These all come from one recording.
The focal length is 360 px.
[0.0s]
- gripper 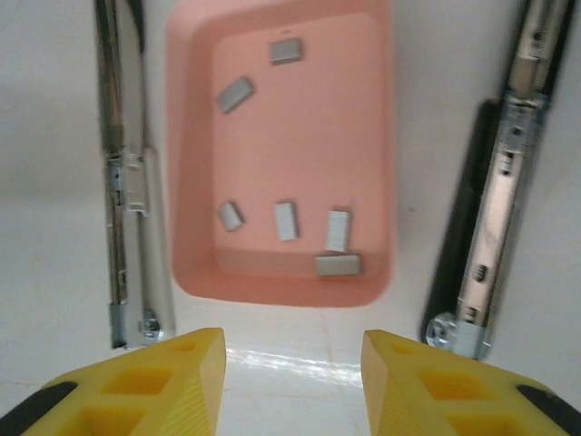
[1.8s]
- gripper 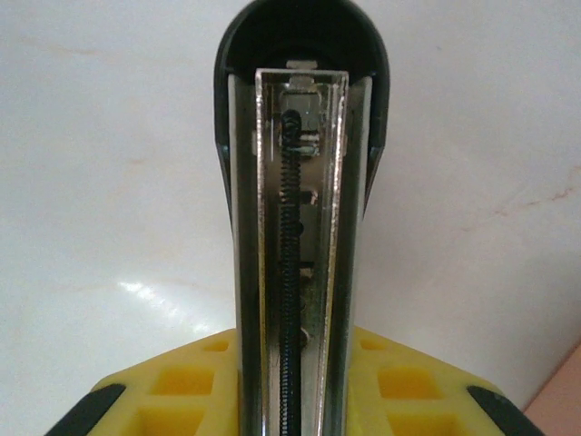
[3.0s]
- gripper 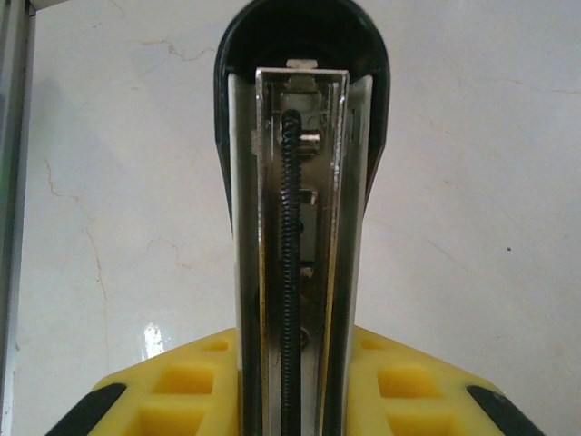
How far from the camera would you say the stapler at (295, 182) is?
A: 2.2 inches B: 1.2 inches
A: 2.2 inches
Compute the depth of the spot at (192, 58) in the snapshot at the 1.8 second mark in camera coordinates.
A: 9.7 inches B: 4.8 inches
B: 4.8 inches
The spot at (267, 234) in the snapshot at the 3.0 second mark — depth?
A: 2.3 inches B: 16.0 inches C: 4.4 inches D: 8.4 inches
A: 2.3 inches
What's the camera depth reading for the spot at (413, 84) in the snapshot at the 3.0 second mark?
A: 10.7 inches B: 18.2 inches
A: 10.7 inches
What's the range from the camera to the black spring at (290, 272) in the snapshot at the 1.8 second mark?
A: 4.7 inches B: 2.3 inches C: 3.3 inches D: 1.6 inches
B: 2.3 inches
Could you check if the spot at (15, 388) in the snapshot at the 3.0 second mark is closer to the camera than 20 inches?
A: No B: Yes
B: Yes
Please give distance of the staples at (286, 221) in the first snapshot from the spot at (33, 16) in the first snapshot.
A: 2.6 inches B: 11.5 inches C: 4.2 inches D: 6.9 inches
B: 11.5 inches
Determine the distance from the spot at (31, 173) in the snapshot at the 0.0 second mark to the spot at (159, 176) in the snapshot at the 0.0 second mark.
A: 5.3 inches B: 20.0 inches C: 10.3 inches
A: 5.3 inches
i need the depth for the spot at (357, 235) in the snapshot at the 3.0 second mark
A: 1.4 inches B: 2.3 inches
B: 2.3 inches
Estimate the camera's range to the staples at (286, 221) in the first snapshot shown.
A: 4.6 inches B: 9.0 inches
B: 9.0 inches
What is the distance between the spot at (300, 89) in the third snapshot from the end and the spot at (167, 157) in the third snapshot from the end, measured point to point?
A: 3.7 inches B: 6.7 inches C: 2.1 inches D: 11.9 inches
A: 3.7 inches
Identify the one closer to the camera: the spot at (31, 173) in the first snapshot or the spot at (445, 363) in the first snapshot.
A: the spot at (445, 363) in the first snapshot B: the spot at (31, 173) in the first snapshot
A: the spot at (445, 363) in the first snapshot
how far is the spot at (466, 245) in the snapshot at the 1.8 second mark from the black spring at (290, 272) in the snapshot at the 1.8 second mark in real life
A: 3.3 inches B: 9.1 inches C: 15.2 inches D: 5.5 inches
A: 3.3 inches
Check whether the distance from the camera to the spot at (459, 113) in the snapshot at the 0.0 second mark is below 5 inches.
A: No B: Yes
A: No
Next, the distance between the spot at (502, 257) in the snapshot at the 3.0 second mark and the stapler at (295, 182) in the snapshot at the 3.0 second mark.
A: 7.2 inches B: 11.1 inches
A: 7.2 inches
